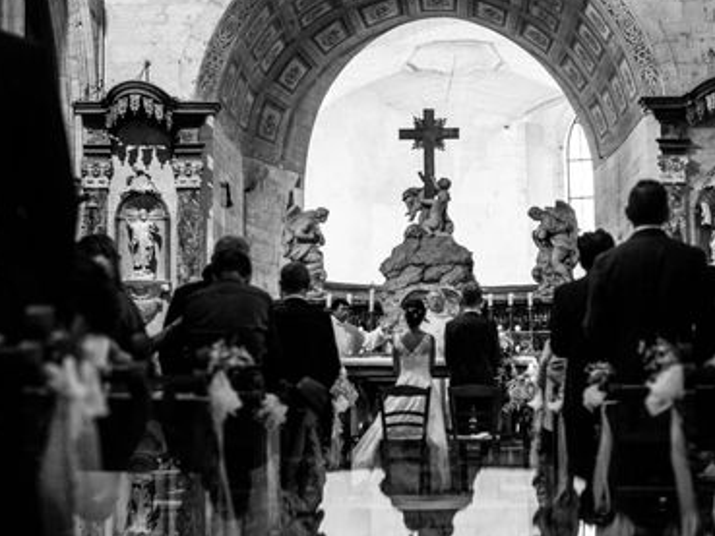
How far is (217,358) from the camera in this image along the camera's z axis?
675cm

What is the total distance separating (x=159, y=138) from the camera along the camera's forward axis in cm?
1875

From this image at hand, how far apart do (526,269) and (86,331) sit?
28.5 m

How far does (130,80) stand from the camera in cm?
1885

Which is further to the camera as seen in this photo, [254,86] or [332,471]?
[254,86]

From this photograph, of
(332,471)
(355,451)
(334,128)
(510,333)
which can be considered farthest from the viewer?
(334,128)

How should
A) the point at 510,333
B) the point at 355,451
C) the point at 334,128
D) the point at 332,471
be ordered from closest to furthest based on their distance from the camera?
1. the point at 332,471
2. the point at 355,451
3. the point at 510,333
4. the point at 334,128

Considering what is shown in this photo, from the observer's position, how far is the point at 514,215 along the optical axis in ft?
107

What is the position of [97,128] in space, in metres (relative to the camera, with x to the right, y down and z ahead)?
(-3.29, -1.77, 18.80)

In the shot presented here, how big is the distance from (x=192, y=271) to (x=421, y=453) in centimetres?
747

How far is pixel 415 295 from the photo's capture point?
22.0 meters

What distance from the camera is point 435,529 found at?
5906 mm

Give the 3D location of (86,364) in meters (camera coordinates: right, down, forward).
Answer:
(-0.70, 0.25, 3.80)

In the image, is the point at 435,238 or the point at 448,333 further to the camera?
the point at 435,238

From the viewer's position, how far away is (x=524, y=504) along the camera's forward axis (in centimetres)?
714

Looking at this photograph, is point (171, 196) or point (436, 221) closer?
point (171, 196)

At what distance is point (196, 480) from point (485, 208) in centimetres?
2497

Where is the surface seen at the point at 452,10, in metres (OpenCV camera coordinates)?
(1.45, -3.91, 22.26)

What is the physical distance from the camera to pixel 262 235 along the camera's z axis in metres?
21.7

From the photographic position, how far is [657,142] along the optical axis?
1826 cm

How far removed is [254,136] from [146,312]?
13.6 feet

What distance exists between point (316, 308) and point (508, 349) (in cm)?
981

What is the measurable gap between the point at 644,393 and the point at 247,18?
556 inches
